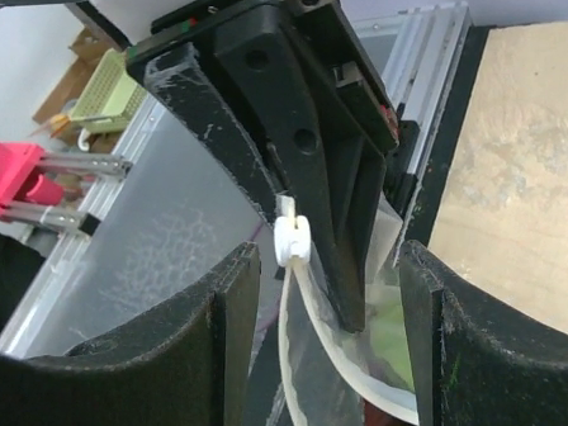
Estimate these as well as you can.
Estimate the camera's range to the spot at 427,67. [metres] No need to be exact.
0.61 m.

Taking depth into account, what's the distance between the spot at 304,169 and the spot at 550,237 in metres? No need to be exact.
0.34 m.

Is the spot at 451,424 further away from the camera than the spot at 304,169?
No.

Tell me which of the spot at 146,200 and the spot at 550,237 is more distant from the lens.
The spot at 146,200.

